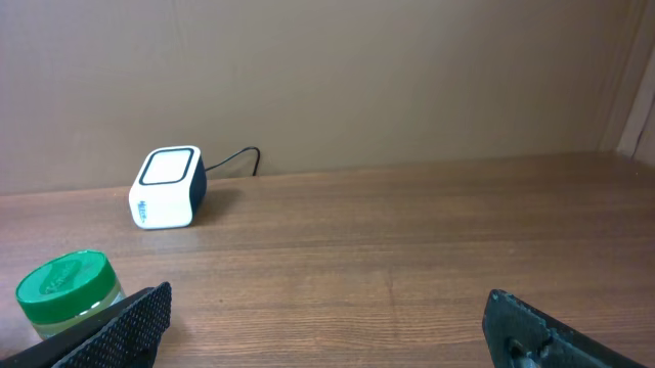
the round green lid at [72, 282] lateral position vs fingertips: Left: 205 millimetres.
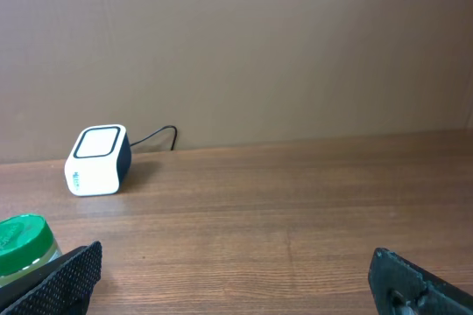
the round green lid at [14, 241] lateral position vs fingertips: Left: 207 millimetres.
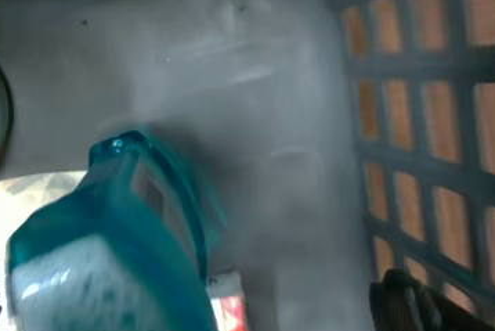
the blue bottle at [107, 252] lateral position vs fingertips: Left: 13 millimetres.
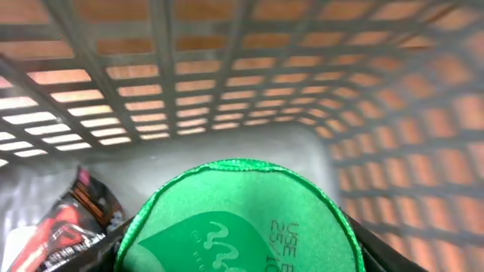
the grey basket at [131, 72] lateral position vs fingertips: Left: 61 millimetres.
